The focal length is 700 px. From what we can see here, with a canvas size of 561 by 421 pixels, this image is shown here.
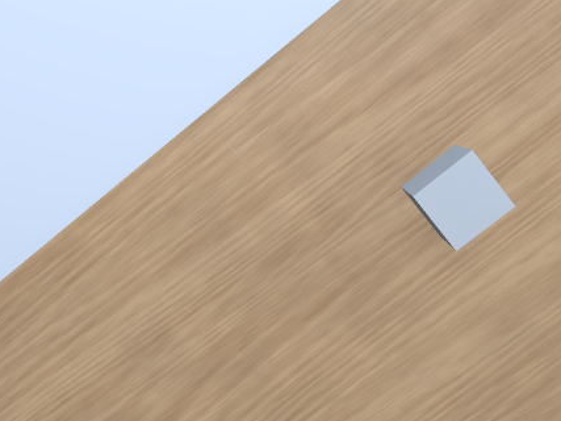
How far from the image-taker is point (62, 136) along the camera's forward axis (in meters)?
0.409

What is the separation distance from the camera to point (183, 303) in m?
0.423

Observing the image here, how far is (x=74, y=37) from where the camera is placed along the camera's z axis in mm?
400

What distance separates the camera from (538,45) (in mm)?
398

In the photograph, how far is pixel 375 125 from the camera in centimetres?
40.5
